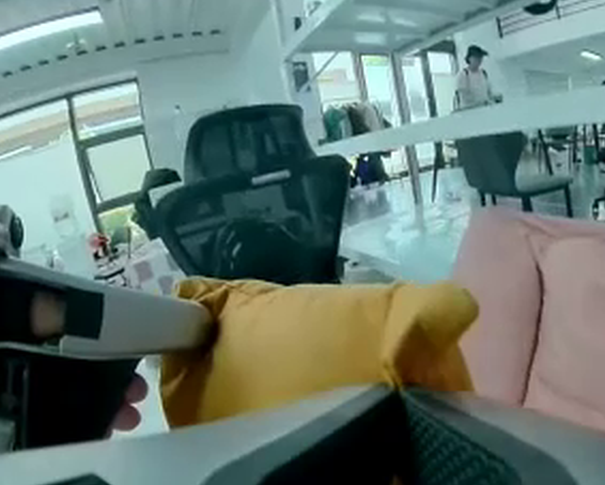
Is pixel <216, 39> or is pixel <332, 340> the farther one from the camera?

pixel <216, 39>

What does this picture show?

It shows a bright, open indoor workspace with chairs, soft furnishings and a person in the background, seen past parts of a gripper.

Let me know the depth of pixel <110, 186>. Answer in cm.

404.3 centimeters

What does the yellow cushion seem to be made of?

Soft fabric

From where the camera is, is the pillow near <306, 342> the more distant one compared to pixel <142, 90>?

nope

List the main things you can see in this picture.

There is a yellow cushion, a pink padded seat, a black office chair, a grey chair, white tables, windows and a person in a cap.

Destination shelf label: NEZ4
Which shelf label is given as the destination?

The destination shelf label is NEZ4.

